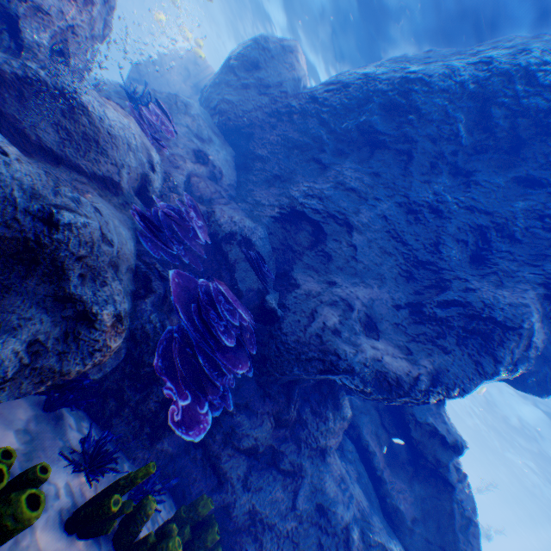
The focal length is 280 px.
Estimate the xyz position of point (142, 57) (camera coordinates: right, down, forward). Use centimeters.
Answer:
(-1507, -2472, 3120)

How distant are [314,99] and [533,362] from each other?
8.17m

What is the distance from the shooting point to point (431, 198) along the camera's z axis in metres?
6.18

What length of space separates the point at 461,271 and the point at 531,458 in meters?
28.9

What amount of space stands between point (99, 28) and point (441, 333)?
872cm

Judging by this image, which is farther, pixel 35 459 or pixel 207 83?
pixel 207 83

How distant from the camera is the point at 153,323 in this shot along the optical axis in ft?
12.7

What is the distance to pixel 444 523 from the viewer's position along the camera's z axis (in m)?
5.29

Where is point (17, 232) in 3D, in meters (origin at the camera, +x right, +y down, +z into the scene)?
(-2.07, -0.34, 2.21)

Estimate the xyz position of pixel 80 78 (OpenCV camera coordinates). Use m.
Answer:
(-3.96, -3.99, 5.59)

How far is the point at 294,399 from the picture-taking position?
512 cm

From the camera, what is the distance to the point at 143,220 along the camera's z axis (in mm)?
4273

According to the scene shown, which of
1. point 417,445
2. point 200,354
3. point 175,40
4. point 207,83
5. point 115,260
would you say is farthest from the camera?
point 175,40

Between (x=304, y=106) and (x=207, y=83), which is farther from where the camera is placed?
(x=207, y=83)

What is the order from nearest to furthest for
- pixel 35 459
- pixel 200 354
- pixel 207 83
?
1. pixel 35 459
2. pixel 200 354
3. pixel 207 83

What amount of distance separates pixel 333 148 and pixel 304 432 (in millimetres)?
6638

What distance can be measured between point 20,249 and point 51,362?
1002 mm

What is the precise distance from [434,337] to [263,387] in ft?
10.7

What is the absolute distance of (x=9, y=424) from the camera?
7.96ft

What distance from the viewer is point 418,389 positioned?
14.5ft

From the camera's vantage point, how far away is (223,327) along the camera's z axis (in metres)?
3.91

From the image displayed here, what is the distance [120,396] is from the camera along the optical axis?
150 inches

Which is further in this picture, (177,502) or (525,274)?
(525,274)
